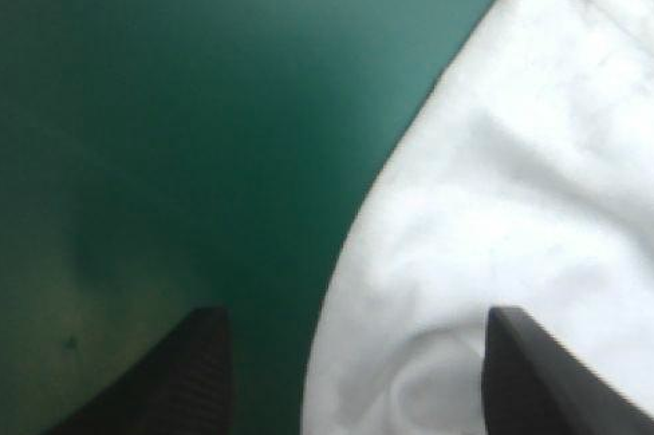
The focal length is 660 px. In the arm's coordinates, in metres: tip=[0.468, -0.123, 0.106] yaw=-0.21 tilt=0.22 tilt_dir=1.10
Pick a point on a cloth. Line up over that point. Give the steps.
Cloth: pixel (590, 178)
Going straight down, the gripper lands at: (357, 313)
Error right in the image ≈ 0.049 m
Error up in the image ≈ 0.027 m
Image right, in the arm's axes = (cos(yaw), sin(yaw)) = (cos(-0.21), sin(-0.21)) = (0.978, -0.208)
Image up, in the arm's axes = (-sin(yaw), cos(yaw)) = (0.208, 0.978)
Move = error right × image right + error up × image up = 0.049 × (0.978, -0.208) + 0.027 × (0.208, 0.978) = (0.054, 0.016) m
Goal = tip + move = (0.468, -0.123) + (0.054, 0.016) = (0.522, -0.107) m
Distance to move = √(0.054² + 0.016²) = 0.056 m
Already lined up (within 0.02 m)? 0.056 ≥ 0.02, so no
